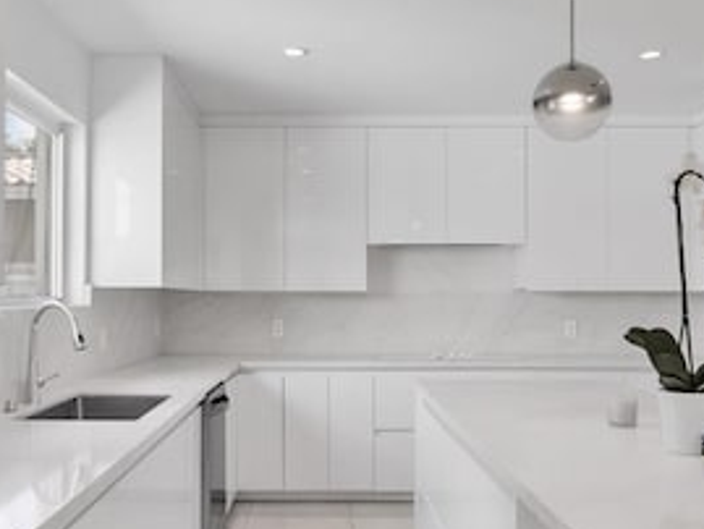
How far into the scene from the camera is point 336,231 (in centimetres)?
476

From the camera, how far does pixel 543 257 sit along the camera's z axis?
4829 mm

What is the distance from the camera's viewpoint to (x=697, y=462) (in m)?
1.62

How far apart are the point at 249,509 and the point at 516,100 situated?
2.84m

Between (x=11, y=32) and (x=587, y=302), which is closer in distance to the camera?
(x=11, y=32)

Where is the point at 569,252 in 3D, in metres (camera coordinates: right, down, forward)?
(1.36, -0.07, 4.83)

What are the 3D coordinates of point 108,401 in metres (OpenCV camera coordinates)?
(-0.98, 0.55, 2.97)

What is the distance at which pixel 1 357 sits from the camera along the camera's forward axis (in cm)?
249

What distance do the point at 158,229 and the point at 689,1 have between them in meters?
2.45

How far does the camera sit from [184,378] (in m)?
3.52

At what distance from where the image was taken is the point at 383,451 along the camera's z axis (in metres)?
4.46

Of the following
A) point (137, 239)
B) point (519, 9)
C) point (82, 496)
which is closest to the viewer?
point (82, 496)

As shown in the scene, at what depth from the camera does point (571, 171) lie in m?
4.82

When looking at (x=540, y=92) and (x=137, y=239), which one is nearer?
(x=540, y=92)

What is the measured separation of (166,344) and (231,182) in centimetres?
120

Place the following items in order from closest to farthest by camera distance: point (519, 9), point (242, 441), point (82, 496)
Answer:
point (82, 496) < point (519, 9) < point (242, 441)

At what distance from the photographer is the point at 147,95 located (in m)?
3.60

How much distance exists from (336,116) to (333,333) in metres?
1.44

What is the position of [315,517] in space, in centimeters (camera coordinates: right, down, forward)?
(-21, 143, 423)

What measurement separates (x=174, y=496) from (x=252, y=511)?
6.17 feet

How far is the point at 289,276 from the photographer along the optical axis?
4.73 metres

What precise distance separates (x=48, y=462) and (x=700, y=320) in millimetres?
4653

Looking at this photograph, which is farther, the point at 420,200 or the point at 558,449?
the point at 420,200
